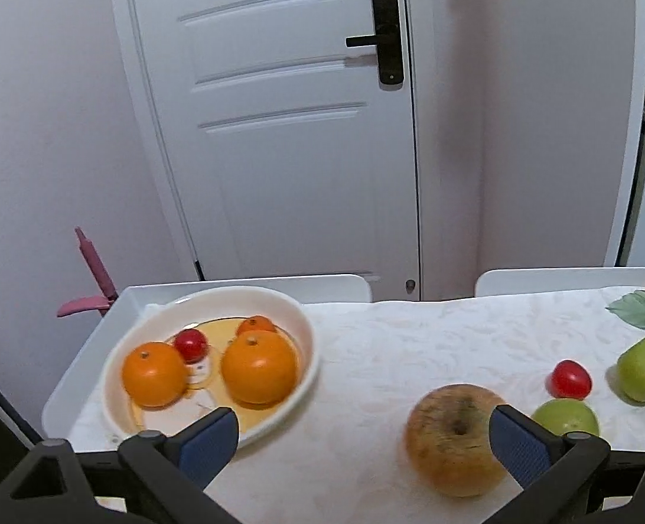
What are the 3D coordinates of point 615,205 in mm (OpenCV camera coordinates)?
(327, -73, 415)

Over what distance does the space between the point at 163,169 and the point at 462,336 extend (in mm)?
1189

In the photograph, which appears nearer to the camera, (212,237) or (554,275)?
(554,275)

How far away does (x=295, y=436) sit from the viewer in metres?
0.311

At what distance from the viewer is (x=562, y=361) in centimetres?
30.4

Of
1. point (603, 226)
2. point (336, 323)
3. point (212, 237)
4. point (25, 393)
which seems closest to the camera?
point (336, 323)

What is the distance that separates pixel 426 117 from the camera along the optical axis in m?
1.147

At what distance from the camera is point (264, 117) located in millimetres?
1212

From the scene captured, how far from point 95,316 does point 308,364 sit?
34.87 inches

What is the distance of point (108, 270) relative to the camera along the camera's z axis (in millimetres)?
1091

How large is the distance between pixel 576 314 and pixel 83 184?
42.74 inches

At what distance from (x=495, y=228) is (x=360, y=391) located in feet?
2.872

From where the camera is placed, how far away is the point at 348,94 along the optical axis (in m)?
1.146

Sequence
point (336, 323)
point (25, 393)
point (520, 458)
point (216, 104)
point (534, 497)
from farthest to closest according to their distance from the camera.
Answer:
point (216, 104) > point (25, 393) > point (336, 323) > point (520, 458) > point (534, 497)

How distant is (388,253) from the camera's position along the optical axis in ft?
4.583

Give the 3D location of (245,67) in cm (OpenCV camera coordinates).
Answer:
(-22.3, -54.7, 113.9)

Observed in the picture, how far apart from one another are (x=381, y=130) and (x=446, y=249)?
43.6 centimetres

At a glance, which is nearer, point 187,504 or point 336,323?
point 187,504

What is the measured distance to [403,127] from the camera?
3.849ft

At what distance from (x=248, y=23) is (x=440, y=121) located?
598 mm

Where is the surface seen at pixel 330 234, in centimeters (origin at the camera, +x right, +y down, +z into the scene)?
(2.4, -8.7, 138.5)

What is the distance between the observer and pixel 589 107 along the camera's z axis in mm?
451

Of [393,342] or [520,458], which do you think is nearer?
[520,458]
